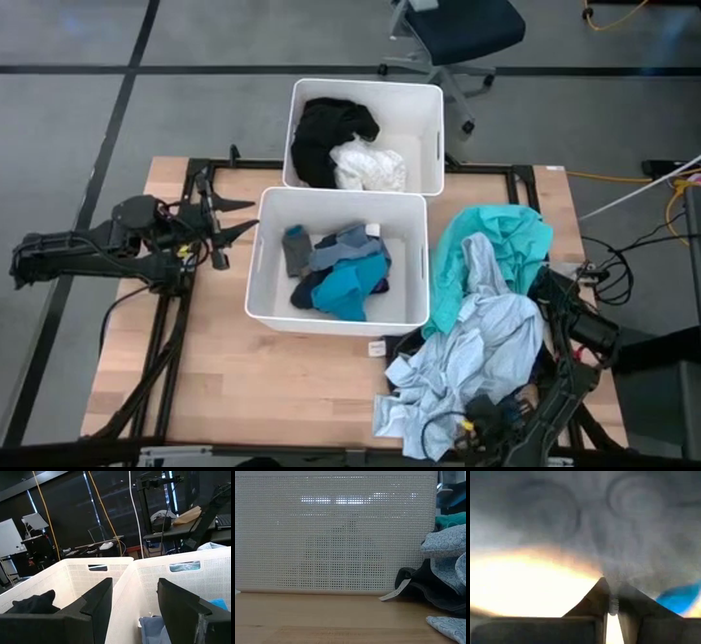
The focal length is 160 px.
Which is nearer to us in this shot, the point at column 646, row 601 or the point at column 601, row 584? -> the point at column 646, row 601
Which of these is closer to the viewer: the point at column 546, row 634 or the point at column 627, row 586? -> the point at column 546, row 634
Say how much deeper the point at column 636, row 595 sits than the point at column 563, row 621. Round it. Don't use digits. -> four centimetres
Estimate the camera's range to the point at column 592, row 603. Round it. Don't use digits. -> seven centimetres
